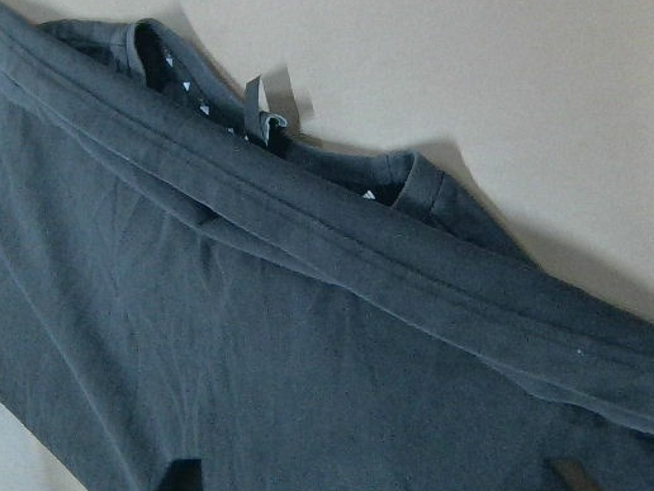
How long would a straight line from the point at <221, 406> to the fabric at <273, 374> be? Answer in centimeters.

4.8cm

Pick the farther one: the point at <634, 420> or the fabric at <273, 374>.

the fabric at <273, 374>

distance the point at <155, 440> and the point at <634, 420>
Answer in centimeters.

28.6cm

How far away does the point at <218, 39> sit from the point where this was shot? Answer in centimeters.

33.1cm

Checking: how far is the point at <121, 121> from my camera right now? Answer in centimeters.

34.6cm

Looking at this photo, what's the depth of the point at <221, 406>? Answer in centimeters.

34.5cm

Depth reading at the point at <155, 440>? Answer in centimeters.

38.1cm

